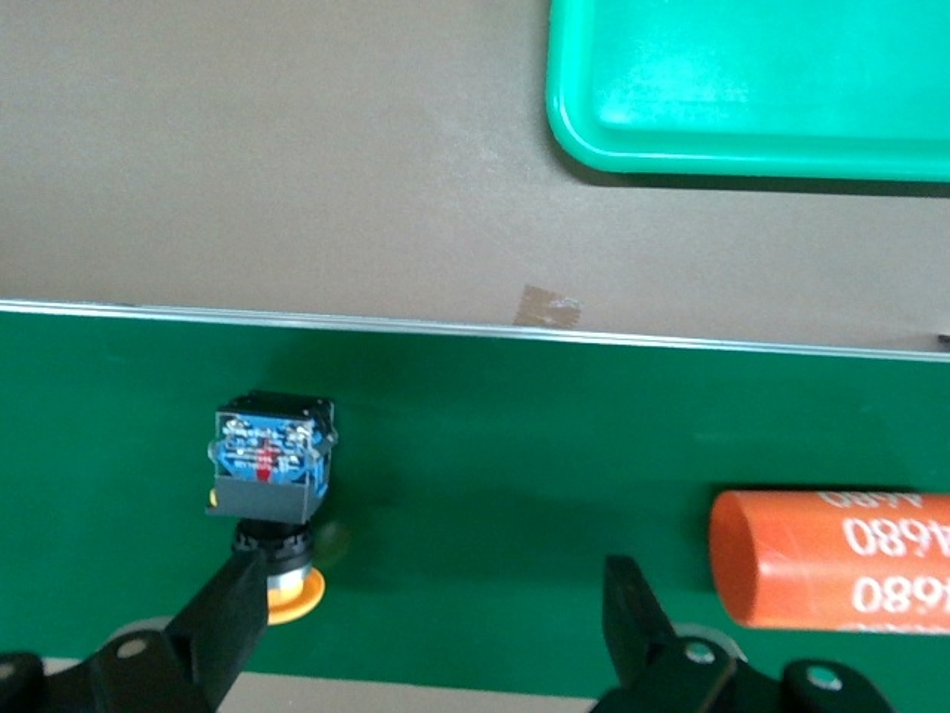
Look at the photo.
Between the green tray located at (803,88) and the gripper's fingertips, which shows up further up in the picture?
In the picture, the green tray located at (803,88) appears further up.
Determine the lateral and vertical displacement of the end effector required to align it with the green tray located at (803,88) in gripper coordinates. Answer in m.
Move 0.157 m right and 0.169 m up.
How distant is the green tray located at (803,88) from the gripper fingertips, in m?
It's 0.256 m.
